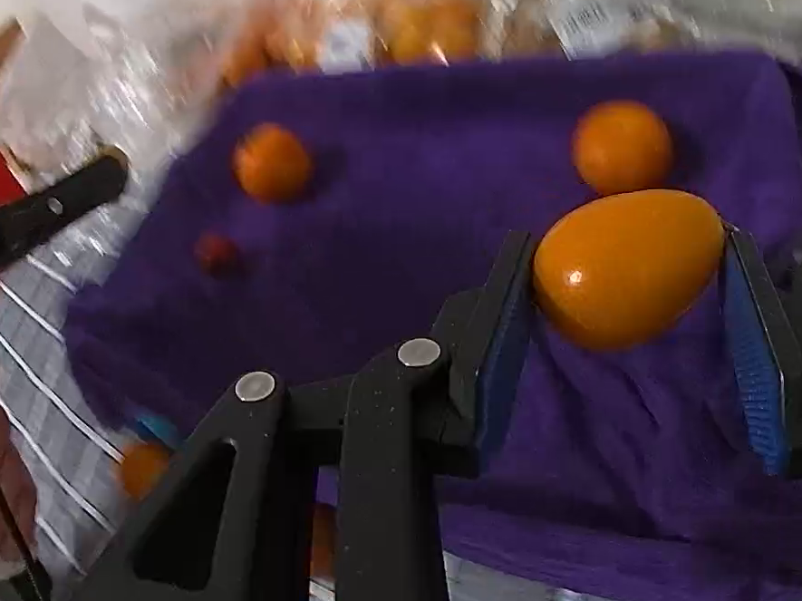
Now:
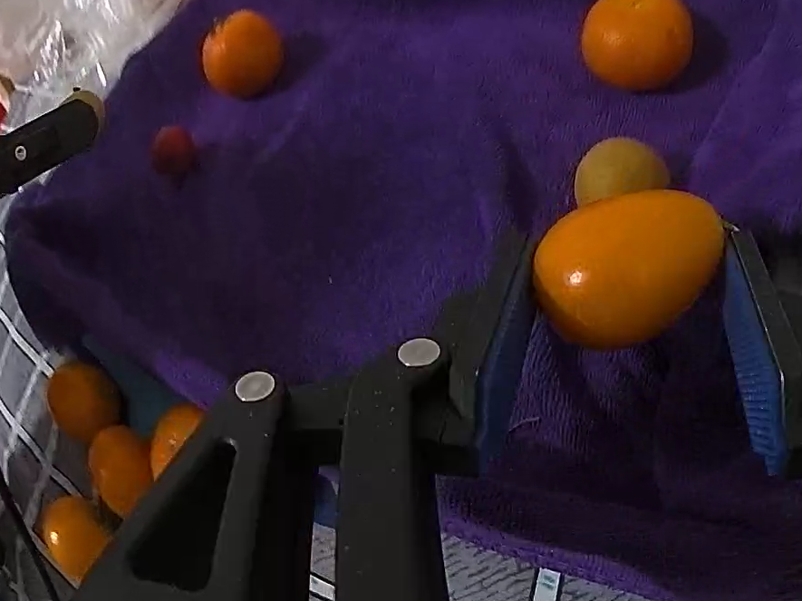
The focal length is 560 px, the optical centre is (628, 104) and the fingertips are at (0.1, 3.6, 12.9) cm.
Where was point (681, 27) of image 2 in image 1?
[660, 143]
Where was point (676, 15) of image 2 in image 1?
[655, 134]
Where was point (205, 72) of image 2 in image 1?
[238, 180]
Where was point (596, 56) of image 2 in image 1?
[588, 170]
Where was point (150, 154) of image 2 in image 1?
[196, 257]
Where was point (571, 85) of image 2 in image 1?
[569, 193]
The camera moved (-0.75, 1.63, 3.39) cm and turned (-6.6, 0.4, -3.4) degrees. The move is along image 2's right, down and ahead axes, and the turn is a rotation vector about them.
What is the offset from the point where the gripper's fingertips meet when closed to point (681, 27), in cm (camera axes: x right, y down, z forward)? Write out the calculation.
Match in image 1: (660, 143)
Lens distortion: small
Without the rotation = (660, 143) rotated by (6.6, -0.4, 3.4) degrees = (656, 80)
Disparity in y = 80 - 27 = 53 px
Pixels from centre = 80 - 104 = -24 px
Depth = (focal length × move down - pixels from centre × move ahead) / disparity = (560 × 1.63 - (-24) × 3.39) / 53 = (912.8 - (-81.36)) / 53 = 994.16 / 53 = 18.8 cm
Right of the camera = (x - centre x) × depth / focal length = (681 - 628) × 18.8 / 560 = 1.8 cm
Down from the camera = (y - centre y) × depth / focal length = (27 - 104) × 18.8 / 560 = -2.6 cm
From the fingertips = (right, down, depth) - fingertips = (1.8, -2.6, 18.8) - (0.1, 3.6, 12.9) = (1.7, -6.2, 5.9) cm
Between the fingers? no
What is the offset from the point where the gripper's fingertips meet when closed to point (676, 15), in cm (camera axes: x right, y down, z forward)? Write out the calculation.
Match in image 1: (655, 134)
Lens distortion: small
Without the rotation = (655, 134) rotated by (6.6, -0.4, 3.4) degrees = (651, 71)
Disparity in y = 71 - 15 = 56 px
Pixels from centre = 71 - 104 = -33 px
Depth = (focal length × move down - pixels from centre × move ahead) / disparity = (560 × 1.63 - (-33) × 3.39) / 56 = (912.8 - (-111.87)) / 56 = 1024.67 / 56 = 18.3 cm
Right of the camera = (x - centre x) × depth / focal length = (676 - 628) × 18.3 / 560 = 1.6 cm
Down from the camera = (y - centre y) × depth / focal length = (15 - 104) × 18.3 / 560 = -2.9 cm
From the fingertips = (right, down, depth) - fingertips = (1.6, -2.9, 18.3) - (0.1, 3.6, 12.9) = (1.5, -6.5, 5.4) cm
Between the fingers? no
